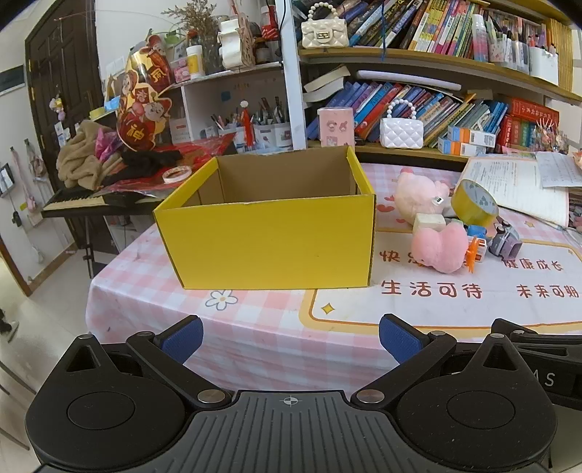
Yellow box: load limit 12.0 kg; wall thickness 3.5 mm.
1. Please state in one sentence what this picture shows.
The picture shows a cluttered room in which a table with a patterned cloth stands before shelves of books, with a black gripper in the foreground.
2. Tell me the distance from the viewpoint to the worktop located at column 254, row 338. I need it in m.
0.283 m.
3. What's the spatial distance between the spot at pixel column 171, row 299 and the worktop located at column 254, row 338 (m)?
It comes to 0.127 m.
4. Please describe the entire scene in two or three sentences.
A table covered with a pink and white cloth holds an open container, several small plush-like items and some papers. Behind it are shelves filled with books, stationery and small quilted bags, while a dark door and a side surface piled with fabric appear on the left. Black gripper parts with blue tips occupy the lower part of the view.
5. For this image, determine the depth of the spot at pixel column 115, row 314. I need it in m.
About 0.381 m.
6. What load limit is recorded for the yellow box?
The recorded load limit of the yellow box is 12.0 kg.
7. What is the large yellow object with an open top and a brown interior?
An open box.
